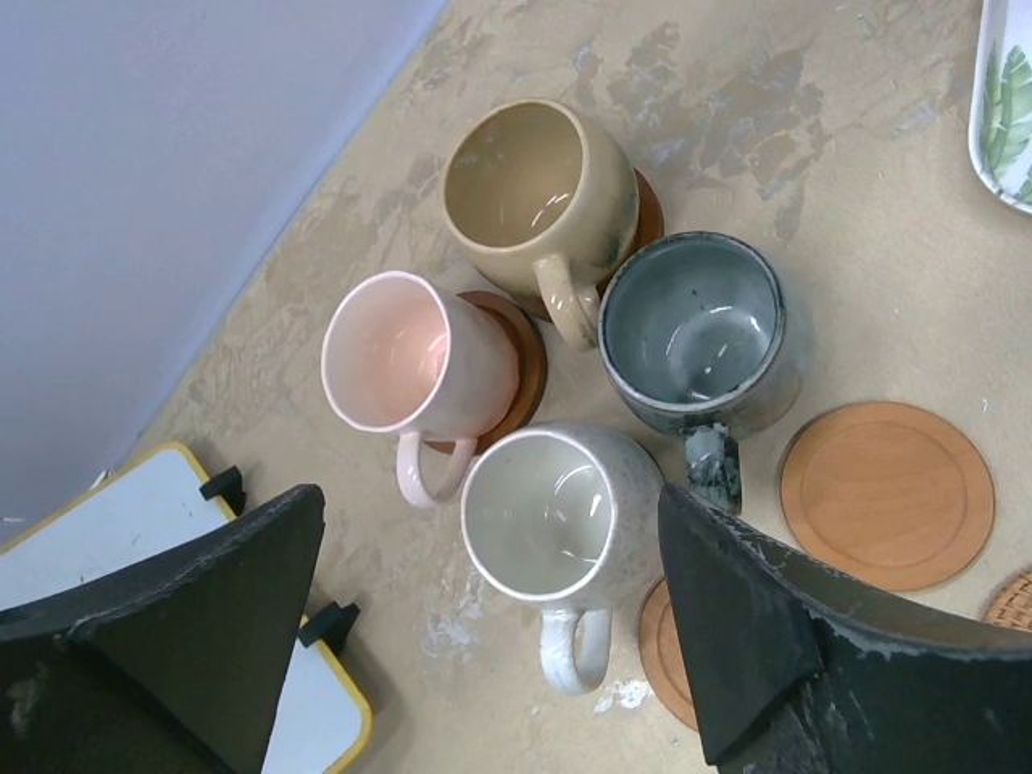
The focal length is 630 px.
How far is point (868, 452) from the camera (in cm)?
30.3
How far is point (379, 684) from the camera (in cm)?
41.4
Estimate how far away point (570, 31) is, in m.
0.433
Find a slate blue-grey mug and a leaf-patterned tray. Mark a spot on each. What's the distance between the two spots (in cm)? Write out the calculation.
Slate blue-grey mug: at (703, 339), depth ≈ 33.9 cm
Leaf-patterned tray: at (1002, 100), depth ≈ 30.3 cm
Offset in the image plane ≈ 17.7 cm
Depth offset = 33.9 - 30.3 = 3.6 cm
Total distance = √(offset in the image plane² + depth offset²) = √(17.7² + 3.6²) = 18.1 cm
